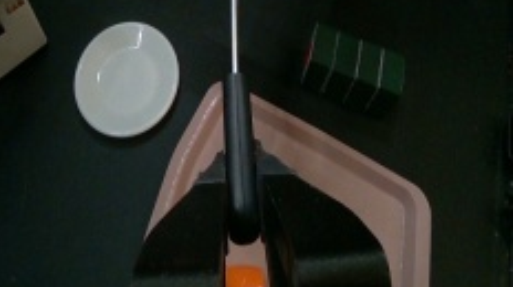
The true width of the white plate located at (x=127, y=80) is 9.6 centimeters.
The estimated depth of the white plate located at (x=127, y=80) from the camera is 33.4 centimeters.
